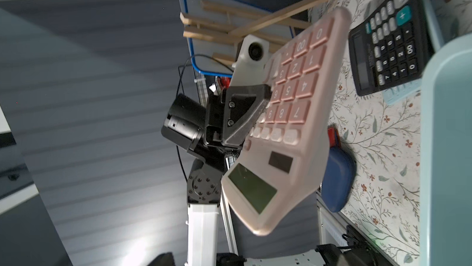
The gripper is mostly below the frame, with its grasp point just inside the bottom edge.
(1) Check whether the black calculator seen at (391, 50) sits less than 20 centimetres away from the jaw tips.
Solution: no
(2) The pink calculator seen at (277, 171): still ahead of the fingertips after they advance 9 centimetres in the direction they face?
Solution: no
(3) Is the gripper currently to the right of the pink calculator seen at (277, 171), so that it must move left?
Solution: no
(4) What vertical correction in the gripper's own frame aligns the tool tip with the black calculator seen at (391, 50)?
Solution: up: 8.1 centimetres
